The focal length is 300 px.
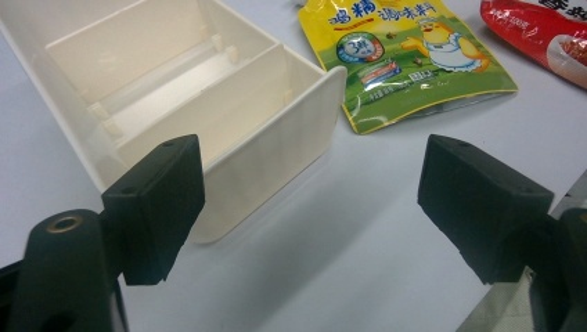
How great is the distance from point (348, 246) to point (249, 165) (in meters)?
0.088

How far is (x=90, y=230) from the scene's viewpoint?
6.6cm

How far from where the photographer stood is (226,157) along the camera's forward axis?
127 millimetres

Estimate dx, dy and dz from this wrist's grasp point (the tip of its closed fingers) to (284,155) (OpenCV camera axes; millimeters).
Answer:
(-10, -1, 61)

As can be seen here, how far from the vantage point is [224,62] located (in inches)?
11.03

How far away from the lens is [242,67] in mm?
191

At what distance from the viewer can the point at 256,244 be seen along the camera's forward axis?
194mm

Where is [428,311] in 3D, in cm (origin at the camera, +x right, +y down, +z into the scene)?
(7.7, 8.3, 17.0)

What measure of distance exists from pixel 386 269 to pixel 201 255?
0.116m

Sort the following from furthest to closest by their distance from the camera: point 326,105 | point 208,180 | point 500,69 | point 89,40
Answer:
point 500,69 > point 89,40 > point 326,105 > point 208,180

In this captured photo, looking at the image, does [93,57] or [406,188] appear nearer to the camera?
[406,188]

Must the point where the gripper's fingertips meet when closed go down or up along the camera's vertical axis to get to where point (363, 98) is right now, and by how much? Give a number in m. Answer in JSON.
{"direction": "up", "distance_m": 0.048}

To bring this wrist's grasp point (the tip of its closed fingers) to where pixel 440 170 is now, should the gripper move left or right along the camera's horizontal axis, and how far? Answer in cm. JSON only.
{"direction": "right", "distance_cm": 4.1}

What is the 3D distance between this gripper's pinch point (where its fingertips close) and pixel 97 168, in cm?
9.0

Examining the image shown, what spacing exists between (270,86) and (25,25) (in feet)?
0.609

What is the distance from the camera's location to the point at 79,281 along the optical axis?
5.4cm

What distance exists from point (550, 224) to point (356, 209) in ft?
0.446

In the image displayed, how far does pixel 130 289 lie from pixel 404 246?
0.172 metres

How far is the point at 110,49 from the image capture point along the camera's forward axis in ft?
0.796

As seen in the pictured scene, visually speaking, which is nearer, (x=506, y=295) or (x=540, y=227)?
(x=540, y=227)

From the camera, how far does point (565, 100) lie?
0.244m

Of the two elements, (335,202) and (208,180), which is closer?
(208,180)

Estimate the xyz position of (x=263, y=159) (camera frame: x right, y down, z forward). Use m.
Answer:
(-0.015, -0.003, 0.153)

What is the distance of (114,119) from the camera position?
25.3 centimetres

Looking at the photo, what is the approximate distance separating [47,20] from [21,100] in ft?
0.307

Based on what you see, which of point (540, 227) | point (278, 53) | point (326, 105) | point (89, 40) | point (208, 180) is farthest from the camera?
point (89, 40)

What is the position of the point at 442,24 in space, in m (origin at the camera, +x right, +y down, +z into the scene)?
(0.137, -0.131, 0.275)
